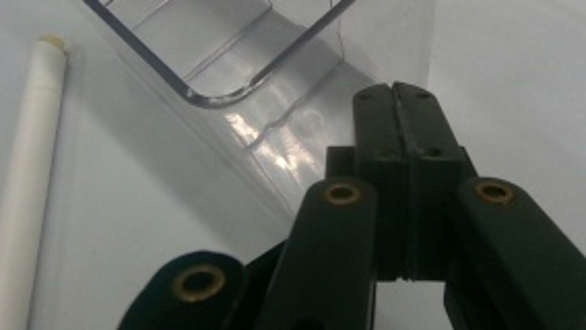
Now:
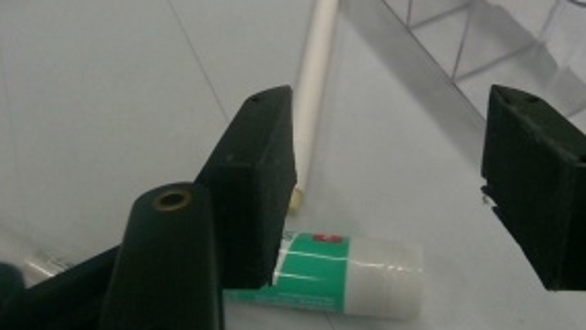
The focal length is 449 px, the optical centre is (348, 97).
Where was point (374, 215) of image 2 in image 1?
out of view
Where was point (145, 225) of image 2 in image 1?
on the gripper
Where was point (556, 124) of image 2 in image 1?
on the gripper
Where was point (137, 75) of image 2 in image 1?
out of view
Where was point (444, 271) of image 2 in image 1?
out of view
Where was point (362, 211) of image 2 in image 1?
out of view
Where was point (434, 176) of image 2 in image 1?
hidden
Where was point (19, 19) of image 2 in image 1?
out of view
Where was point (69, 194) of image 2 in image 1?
out of view
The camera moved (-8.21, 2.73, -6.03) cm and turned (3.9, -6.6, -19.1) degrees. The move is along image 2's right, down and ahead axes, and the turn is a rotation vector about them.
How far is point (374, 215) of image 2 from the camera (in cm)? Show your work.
Match in image 1: out of view, so can't triangulate
Estimated depth ≈ 18.4 cm
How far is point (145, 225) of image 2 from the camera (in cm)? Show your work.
Match in image 1: it moves with the camera, so can't triangulate
Estimated depth ≈ 6.3 cm
